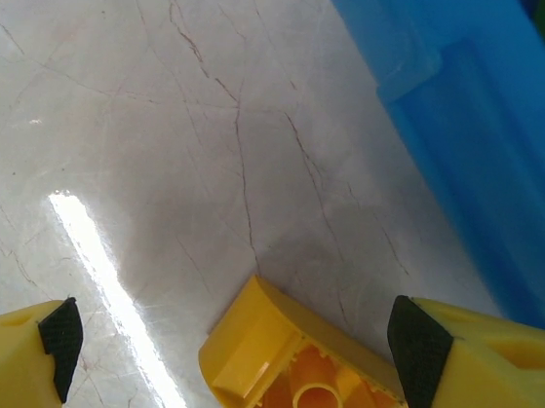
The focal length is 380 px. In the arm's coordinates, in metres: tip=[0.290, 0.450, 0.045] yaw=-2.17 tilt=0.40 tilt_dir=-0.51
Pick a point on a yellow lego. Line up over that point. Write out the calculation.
Yellow lego: pixel (277, 364)
Where the gripper would land: (237, 283)
Offset right in the picture ≈ 0.011 m
Offset up in the picture ≈ -0.016 m
Picture right, in the arm's axes = (cos(yaw), sin(yaw)) = (cos(-2.17), sin(-2.17)) = (-0.564, -0.826)
Picture up, in the arm's axes = (-sin(yaw), cos(yaw)) = (0.826, -0.564)
Move = offset right × picture right + offset up × picture up = 0.011 × (-0.564, -0.826) + (-0.016) × (0.826, -0.564) = (-0.019, 0.000) m
Goal = tip + move = (0.290, 0.450) + (-0.019, 0.000) = (0.271, 0.450) m
Distance to move = √((-0.019)² + 0.000²) = 0.019 m
Lined up to begin with (within 0.02 m)? 0.019 < 0.02, so yes
